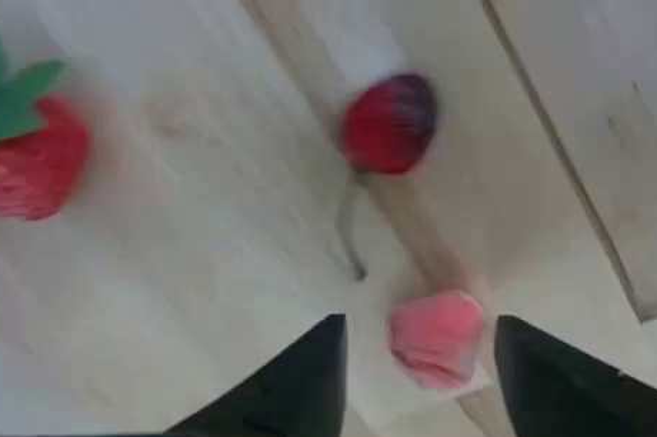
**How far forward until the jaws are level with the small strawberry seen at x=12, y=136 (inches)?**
0.4 inches

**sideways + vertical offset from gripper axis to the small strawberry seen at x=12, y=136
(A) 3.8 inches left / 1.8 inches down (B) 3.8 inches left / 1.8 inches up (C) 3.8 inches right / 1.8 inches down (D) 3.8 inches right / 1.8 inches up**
B

